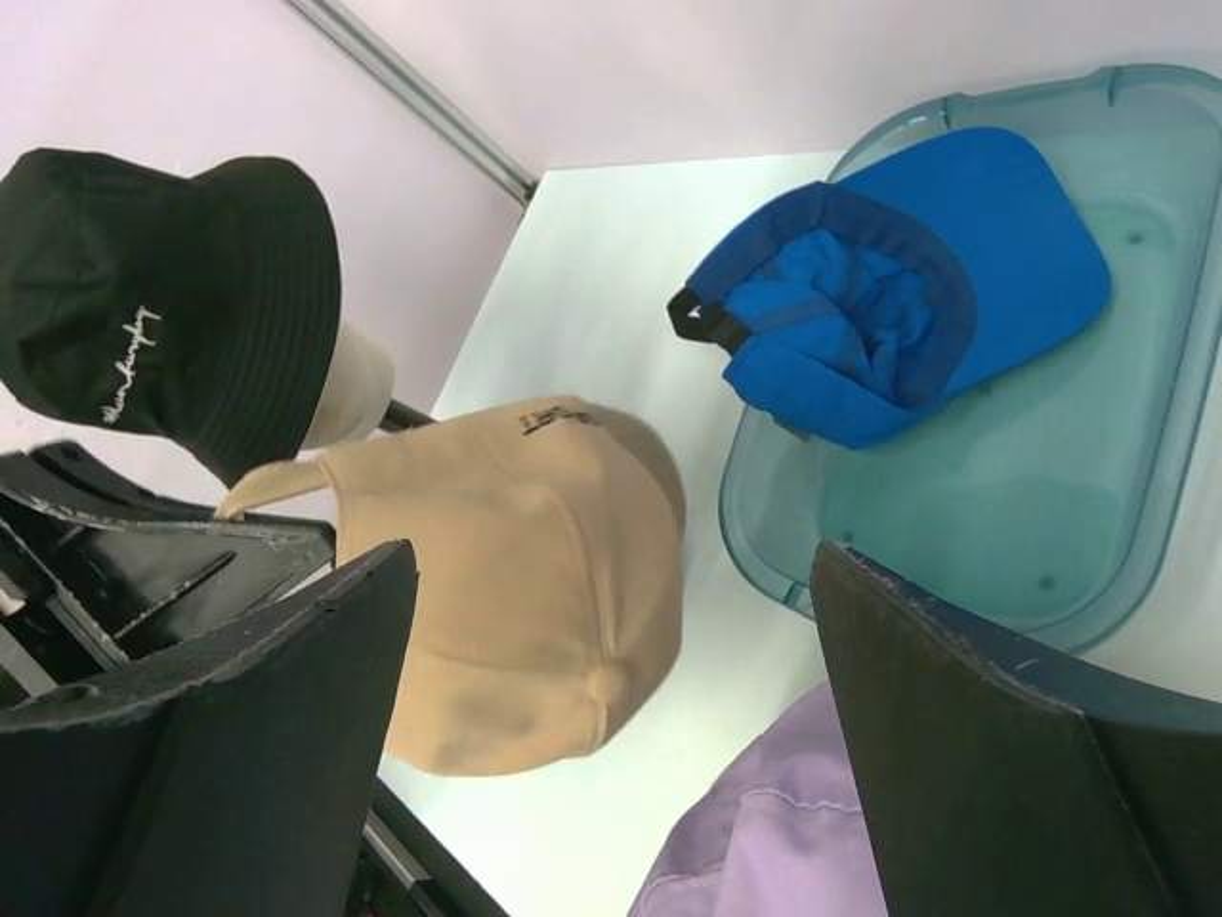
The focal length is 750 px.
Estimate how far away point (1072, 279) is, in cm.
47.8
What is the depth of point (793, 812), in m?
0.233
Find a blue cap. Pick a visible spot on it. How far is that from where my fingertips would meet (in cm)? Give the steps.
Where the fingertips would meet: pixel (613, 547), depth ≈ 14.9 cm
Blue cap: pixel (881, 291), depth ≈ 51.8 cm
Ahead = object depth − fingertip depth = 51.8 − 14.9 = 36.9 cm
Right of the fingertips ≈ 18.3 cm
Down from the fingertips ≈ -13.6 cm
Total distance = √(ahead² + right² + down²) = √(36.9² + 18.3² + (-13.6)²) = 43.4 cm
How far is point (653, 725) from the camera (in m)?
0.569
